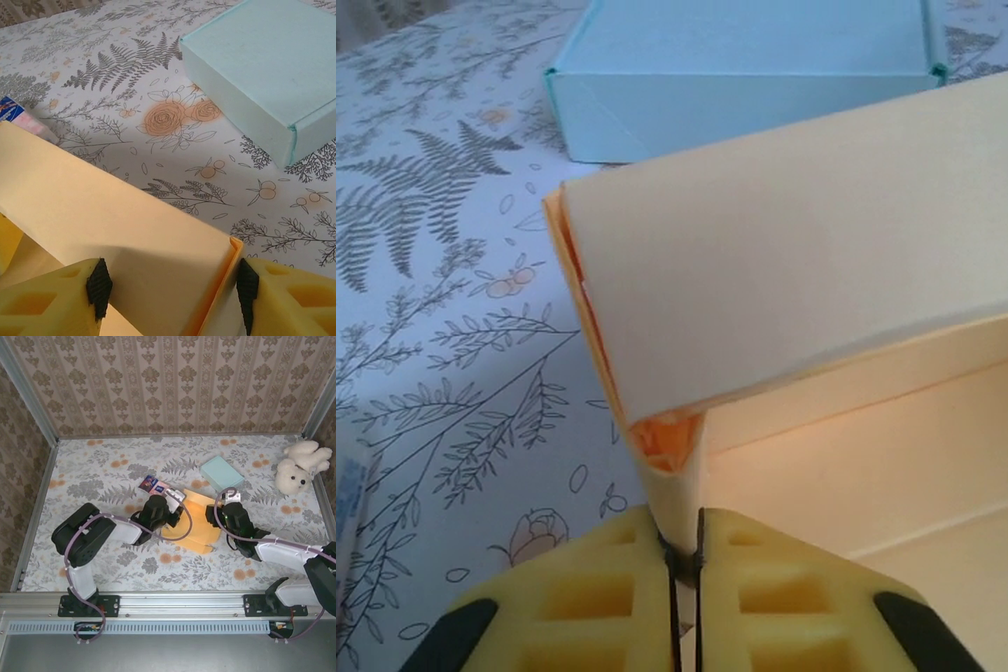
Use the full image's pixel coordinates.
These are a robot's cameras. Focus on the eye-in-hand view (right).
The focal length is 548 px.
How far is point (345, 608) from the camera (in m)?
0.141
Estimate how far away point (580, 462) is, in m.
0.159
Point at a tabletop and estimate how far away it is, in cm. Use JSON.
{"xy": [393, 280], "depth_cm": 21.4}
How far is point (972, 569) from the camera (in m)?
0.124
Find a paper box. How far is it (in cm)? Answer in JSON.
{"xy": [853, 253], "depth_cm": 6.3}
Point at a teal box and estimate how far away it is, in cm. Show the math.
Pixel: (741, 71)
Opposite edges: (545, 81), (947, 81)
Span in pixels = 947 - 545 = 402 px
Actual span ≈ 15.1 cm
Depth = focal length · actual span / span in pixels = 548 · 15.1 / 402 = 20.6 cm
